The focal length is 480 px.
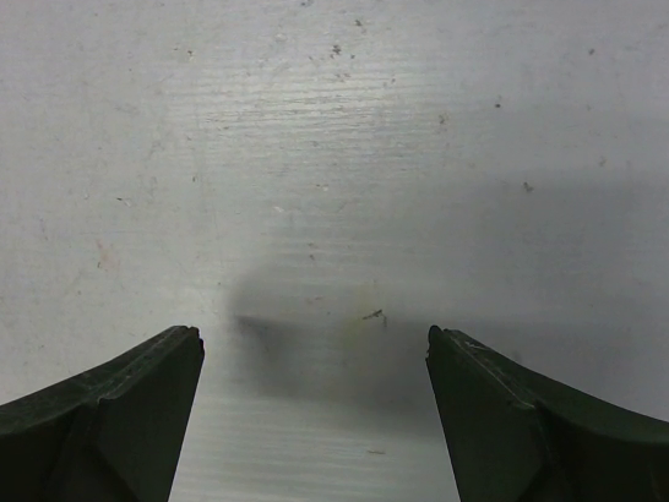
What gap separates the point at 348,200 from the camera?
6.11 inches

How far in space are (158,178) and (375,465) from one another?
126 mm

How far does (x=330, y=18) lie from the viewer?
148 mm

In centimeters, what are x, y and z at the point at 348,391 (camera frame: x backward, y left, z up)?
(-16.5, -0.5, -4.8)

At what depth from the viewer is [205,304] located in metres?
0.170

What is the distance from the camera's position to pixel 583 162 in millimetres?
142

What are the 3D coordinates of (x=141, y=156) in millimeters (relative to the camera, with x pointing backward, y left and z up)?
(-165, 67, 33)

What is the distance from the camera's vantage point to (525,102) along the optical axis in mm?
142

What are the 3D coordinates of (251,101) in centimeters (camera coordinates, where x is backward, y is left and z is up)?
(-15.6, 2.7, 4.9)

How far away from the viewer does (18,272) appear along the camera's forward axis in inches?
7.13

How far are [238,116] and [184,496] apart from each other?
0.477 ft

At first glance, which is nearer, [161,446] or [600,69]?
[161,446]

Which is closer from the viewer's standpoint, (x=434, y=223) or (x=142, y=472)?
(x=142, y=472)

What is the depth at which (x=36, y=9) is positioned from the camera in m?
0.163

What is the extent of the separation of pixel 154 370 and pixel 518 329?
108 mm

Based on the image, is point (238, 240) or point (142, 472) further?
point (238, 240)

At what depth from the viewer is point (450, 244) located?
0.499 ft

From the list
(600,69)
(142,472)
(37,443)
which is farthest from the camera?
(600,69)

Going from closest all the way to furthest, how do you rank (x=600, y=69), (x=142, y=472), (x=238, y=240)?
1. (x=142, y=472)
2. (x=600, y=69)
3. (x=238, y=240)

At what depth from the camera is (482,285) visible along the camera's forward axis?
15.2cm

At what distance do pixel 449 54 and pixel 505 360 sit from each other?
9.0 centimetres

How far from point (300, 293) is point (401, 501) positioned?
82 millimetres

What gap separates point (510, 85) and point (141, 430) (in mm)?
133
